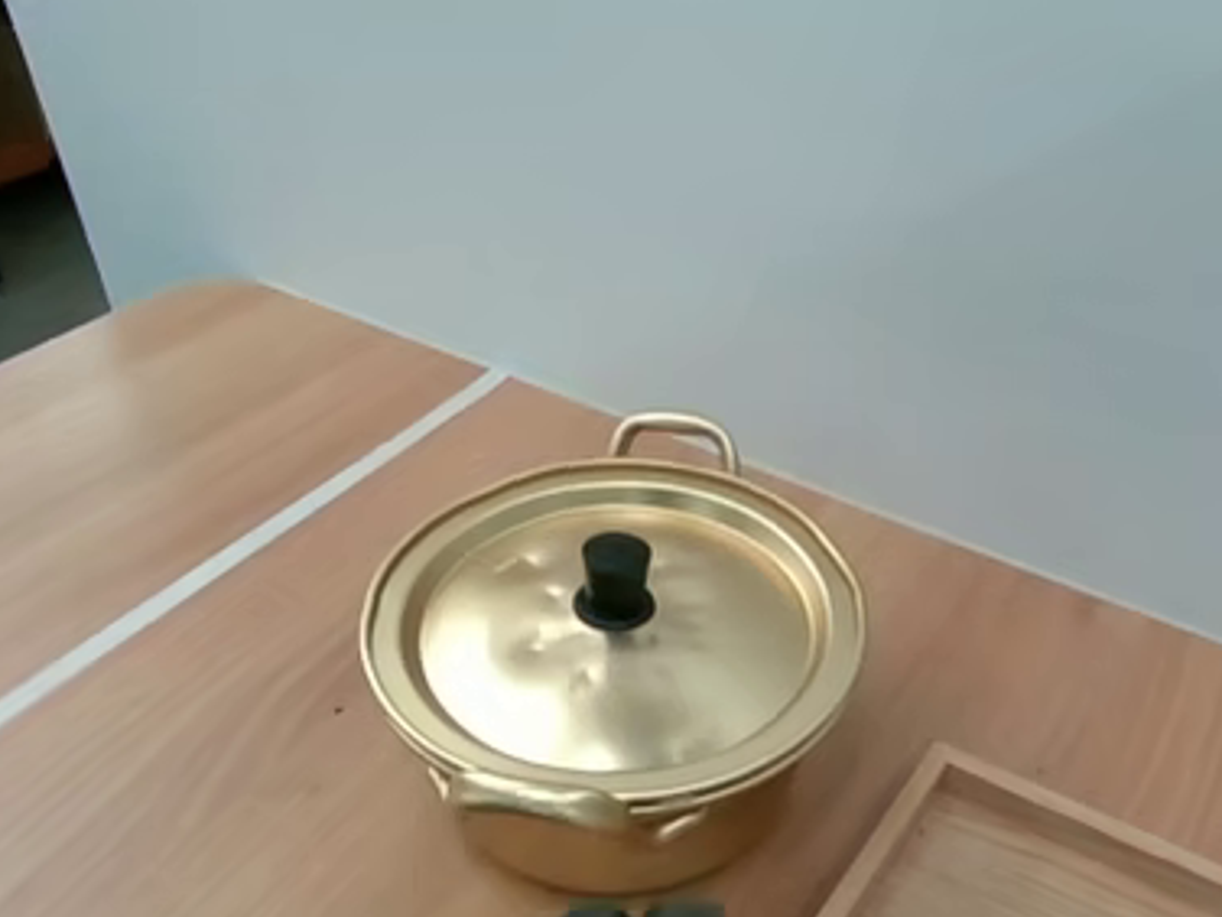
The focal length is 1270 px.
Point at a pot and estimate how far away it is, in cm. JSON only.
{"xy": [615, 645], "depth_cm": 41.4}
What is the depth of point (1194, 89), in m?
0.435
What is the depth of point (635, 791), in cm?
37.2
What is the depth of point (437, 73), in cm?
59.3
